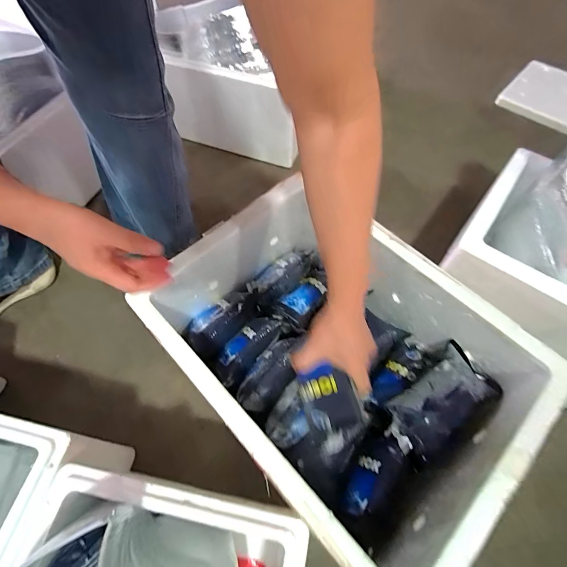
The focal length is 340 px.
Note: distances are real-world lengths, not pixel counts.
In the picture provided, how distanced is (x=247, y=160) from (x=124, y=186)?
594 millimetres

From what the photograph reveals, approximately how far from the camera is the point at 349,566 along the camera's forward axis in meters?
0.33

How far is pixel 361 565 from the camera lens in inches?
12.90

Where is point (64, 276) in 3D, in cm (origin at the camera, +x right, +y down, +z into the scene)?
(-57.2, -2.0, 88.2)

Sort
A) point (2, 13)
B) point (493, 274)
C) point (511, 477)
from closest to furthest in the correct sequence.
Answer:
point (511, 477) → point (493, 274) → point (2, 13)

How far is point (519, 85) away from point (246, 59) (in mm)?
1022

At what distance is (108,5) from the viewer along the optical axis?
14.03 inches

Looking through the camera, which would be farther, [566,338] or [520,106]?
[520,106]

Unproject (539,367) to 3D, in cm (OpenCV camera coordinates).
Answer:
(33.7, 11.0, 44.3)

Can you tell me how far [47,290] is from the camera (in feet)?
2.76

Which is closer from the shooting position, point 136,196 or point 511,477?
point 511,477

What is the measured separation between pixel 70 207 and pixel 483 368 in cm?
59.3

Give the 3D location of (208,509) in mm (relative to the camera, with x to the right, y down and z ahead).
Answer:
(-90, 270, 404)

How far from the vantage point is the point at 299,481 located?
362 millimetres

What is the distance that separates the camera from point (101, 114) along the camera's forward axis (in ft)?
1.35

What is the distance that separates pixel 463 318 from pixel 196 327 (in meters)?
0.43

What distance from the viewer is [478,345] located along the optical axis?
50.4cm

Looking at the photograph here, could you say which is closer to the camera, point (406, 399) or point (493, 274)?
point (406, 399)

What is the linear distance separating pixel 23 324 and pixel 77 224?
0.62 metres

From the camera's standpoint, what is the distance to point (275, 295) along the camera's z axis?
25.58 inches

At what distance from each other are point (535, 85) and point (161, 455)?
166.8 centimetres

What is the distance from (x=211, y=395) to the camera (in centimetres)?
40.5

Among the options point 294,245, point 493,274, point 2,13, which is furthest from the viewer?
point 2,13
